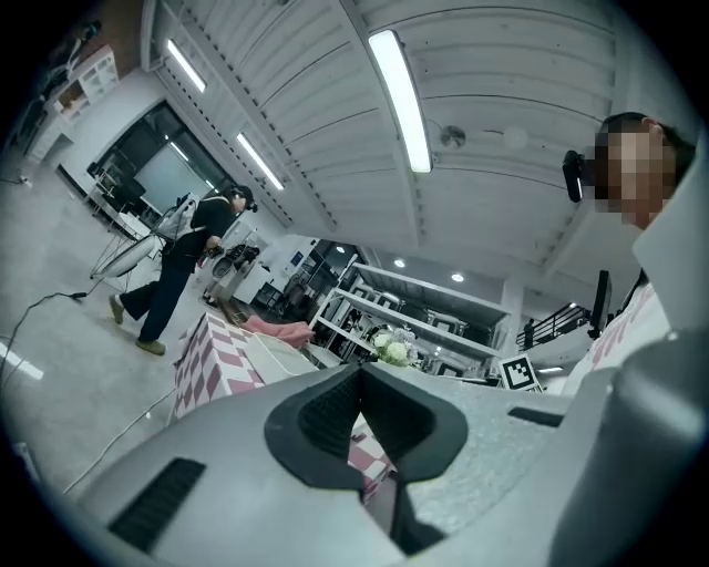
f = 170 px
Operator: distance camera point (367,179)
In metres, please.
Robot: Its depth is about 2.244 m.
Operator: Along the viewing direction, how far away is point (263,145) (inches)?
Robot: Depth: 93.2 in.
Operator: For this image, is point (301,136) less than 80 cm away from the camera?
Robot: no
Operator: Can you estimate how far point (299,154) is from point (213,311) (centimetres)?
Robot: Looks like 328.4 cm.
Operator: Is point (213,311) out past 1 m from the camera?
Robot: yes
